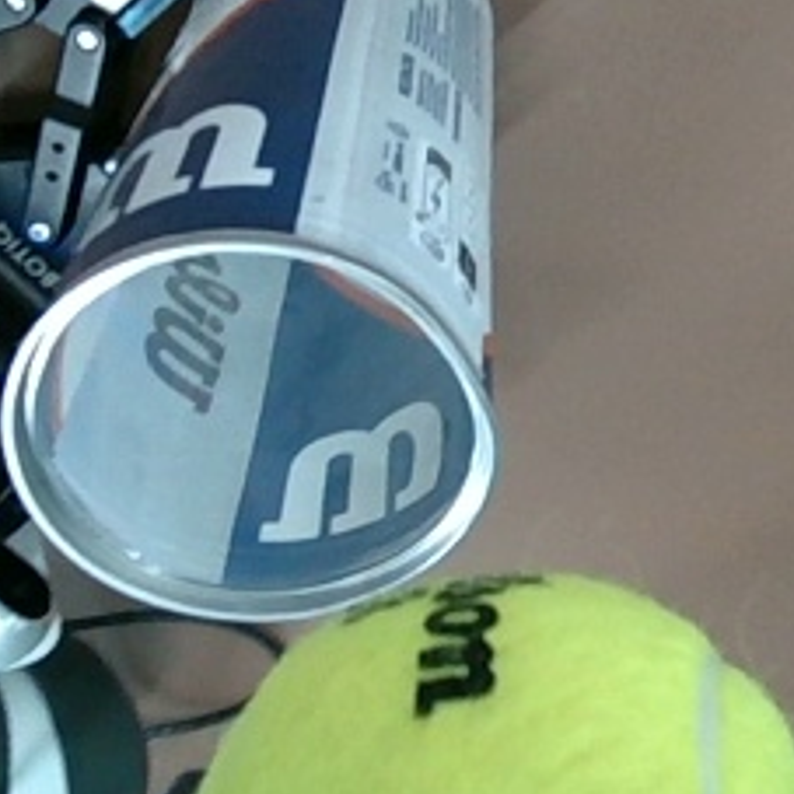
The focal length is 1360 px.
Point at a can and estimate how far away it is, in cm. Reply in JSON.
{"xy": [250, 414], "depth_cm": 26.7}
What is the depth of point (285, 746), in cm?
12.4
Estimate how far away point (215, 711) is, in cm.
58.7
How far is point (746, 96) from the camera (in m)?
0.418
